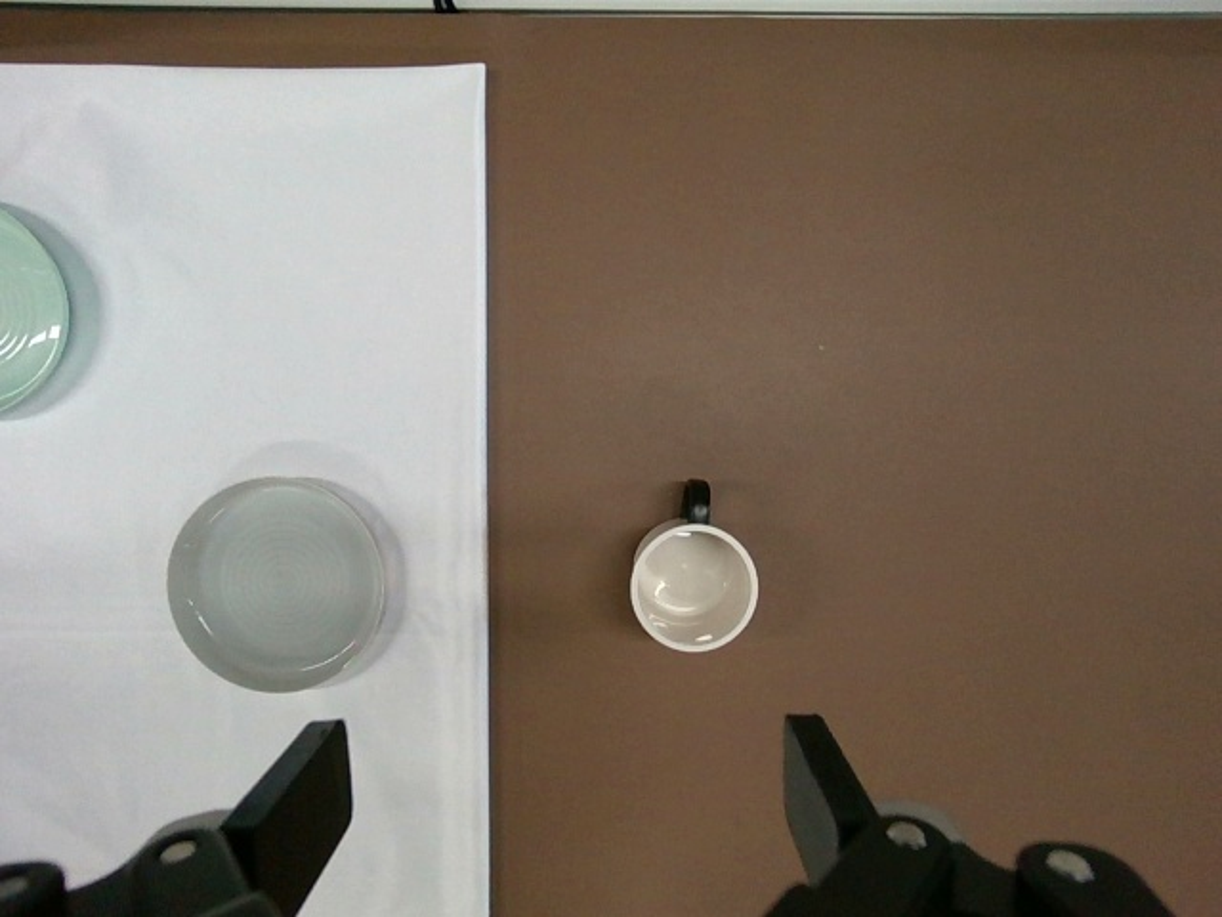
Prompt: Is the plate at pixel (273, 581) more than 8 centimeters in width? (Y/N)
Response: Y

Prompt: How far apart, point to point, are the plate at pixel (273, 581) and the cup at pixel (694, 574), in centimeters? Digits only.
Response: 36.0

